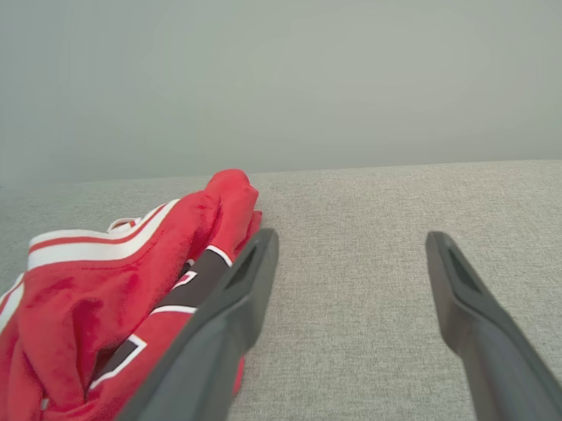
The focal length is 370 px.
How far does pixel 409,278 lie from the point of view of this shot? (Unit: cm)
Maybe 24.5 centimetres.

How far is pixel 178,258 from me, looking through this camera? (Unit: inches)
Looks like 8.4 inches.

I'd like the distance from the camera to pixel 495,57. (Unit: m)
0.476 metres or so.

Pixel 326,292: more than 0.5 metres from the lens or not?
No.

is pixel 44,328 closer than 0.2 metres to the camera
Yes.

